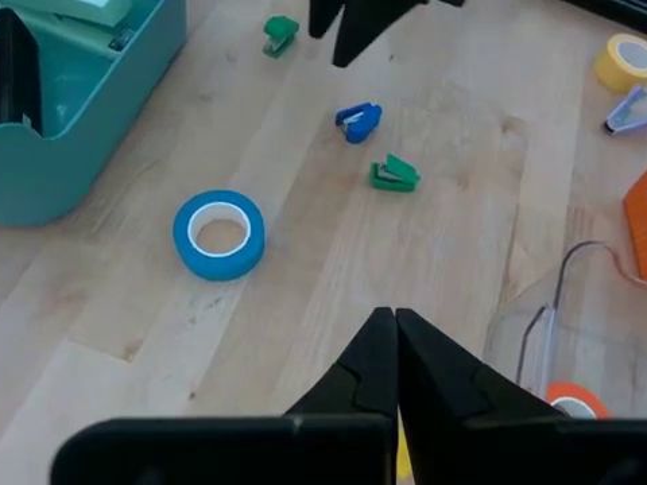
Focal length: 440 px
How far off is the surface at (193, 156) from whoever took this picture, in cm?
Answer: Its depth is about 35.6 cm.
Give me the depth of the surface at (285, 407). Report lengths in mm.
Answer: The surface at (285, 407) sits about 291 mm away.
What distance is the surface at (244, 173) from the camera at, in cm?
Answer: The camera is 35.6 cm from the surface at (244, 173).
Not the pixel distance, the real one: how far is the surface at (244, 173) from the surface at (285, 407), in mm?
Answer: Approximately 182 mm.
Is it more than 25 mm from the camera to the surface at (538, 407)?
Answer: Yes
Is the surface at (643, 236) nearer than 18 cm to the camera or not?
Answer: No
